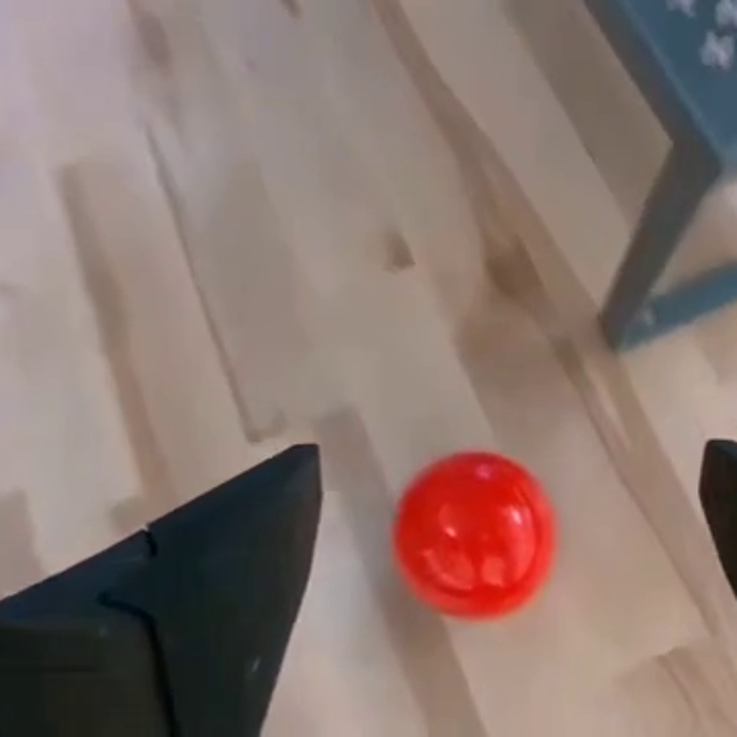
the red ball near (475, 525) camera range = 206mm
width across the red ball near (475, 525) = 50mm
